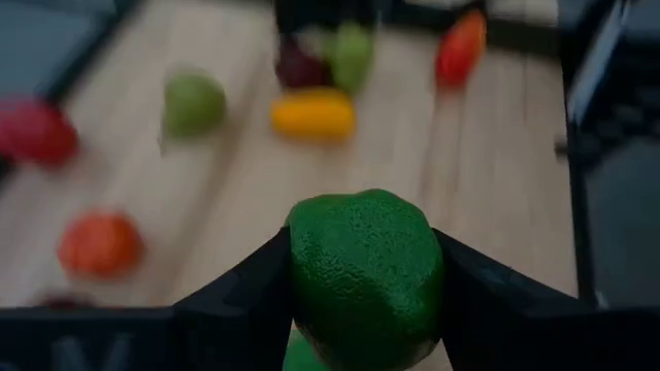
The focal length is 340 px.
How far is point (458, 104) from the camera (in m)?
0.507
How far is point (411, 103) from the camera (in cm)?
50.4
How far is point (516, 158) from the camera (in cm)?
46.8
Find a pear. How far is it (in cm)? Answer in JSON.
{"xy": [196, 101], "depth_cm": 41.8}
